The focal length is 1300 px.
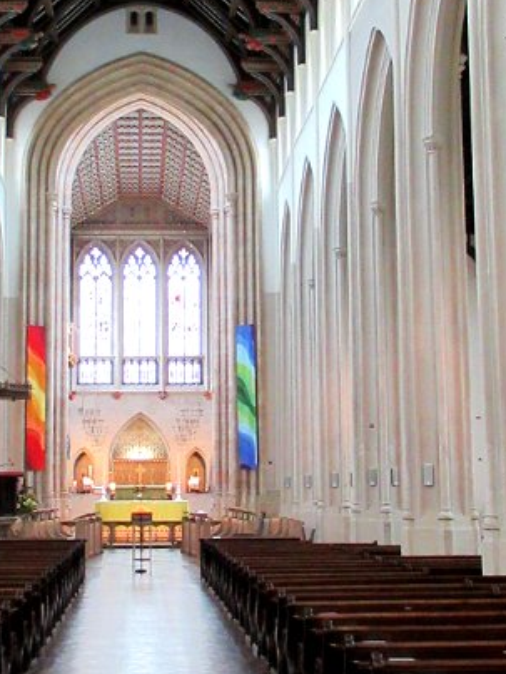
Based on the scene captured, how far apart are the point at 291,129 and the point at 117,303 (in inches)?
761

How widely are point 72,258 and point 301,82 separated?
2136 centimetres

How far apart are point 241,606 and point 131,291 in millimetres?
32902

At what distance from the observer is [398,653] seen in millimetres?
6428

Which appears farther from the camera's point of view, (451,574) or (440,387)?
(440,387)

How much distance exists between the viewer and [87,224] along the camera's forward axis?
46.7 meters

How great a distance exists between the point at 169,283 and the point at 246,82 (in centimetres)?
1686

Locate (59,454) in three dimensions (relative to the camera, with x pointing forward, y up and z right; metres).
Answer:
(32.29, -2.91, -4.84)

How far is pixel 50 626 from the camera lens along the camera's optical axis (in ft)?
47.6

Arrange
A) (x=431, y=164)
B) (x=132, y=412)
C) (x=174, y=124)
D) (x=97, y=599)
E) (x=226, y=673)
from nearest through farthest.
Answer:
(x=226, y=673) < (x=431, y=164) < (x=97, y=599) < (x=174, y=124) < (x=132, y=412)

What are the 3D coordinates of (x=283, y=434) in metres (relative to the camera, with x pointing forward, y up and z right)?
(30.74, -2.27, 0.70)

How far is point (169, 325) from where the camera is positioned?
4682 cm

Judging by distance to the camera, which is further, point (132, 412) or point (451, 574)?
point (132, 412)

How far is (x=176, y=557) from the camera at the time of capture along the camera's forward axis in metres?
32.5

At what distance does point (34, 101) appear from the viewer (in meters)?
31.1

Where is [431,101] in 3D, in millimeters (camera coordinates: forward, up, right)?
(16067, 2904, 2195)

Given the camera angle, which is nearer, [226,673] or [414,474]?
[226,673]

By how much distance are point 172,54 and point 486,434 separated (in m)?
21.2

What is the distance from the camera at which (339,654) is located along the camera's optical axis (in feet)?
24.5

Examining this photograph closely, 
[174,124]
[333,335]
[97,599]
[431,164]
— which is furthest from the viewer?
[174,124]

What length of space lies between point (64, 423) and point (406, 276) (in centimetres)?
1750

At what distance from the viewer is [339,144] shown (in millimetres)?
22685

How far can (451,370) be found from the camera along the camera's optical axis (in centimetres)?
1632
